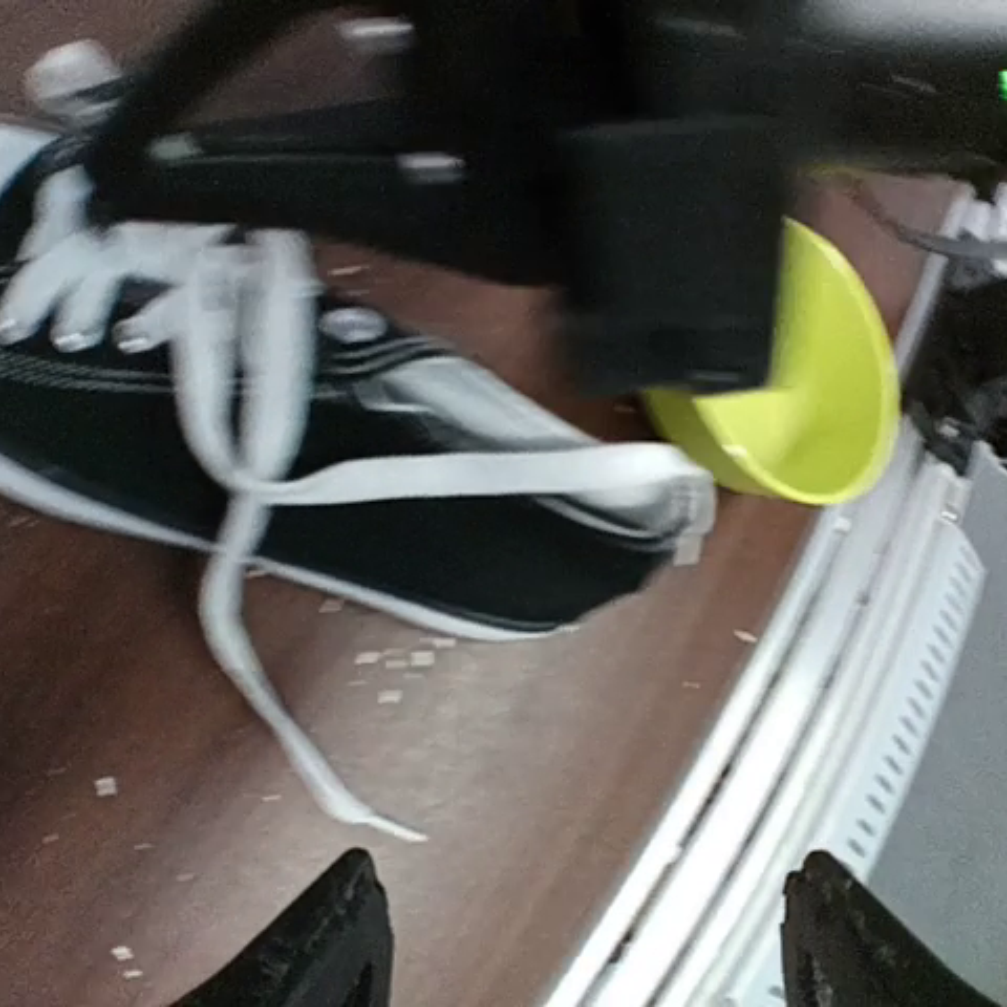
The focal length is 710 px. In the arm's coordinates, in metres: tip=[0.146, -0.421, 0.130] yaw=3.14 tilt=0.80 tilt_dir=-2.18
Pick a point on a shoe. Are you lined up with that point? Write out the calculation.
Shoe: at (145, 378)
Spot straight below the gripper: (379, 775)
Offset right in the image ≈ -0.074 m
Offset up in the image ≈ 0.094 m
Image right, in the arm's axes = (cos(yaw), sin(yaw)) = (cos(3.14), sin(3.14)) = (-1.000, 0.002)
Image up, in the arm's axes = (-sin(yaw), cos(yaw)) = (-0.002, -1.000)
Move = offset right · image right + offset up · image up = -0.074 · (-1.000, 0.002) + 0.094 · (-0.002, -1.000) = (0.074, -0.094) m
Goal = tip + move = (0.146, -0.421) + (0.074, -0.094) = (0.220, -0.515) m
Length of the move = √(0.074² + (-0.094)²) = 0.120 m
Lined up (within 0.02 m)? 0.120 ≥ 0.02, so no
